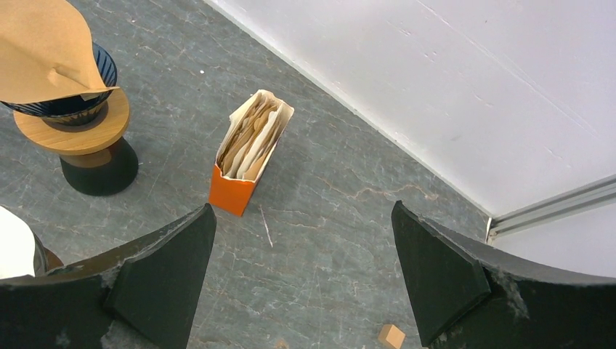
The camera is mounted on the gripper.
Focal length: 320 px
The brown paper filter and the orange filter box differ in depth, and the closer of them is the brown paper filter.
In the real world, the longest dimension of the orange filter box is about 7 inches.
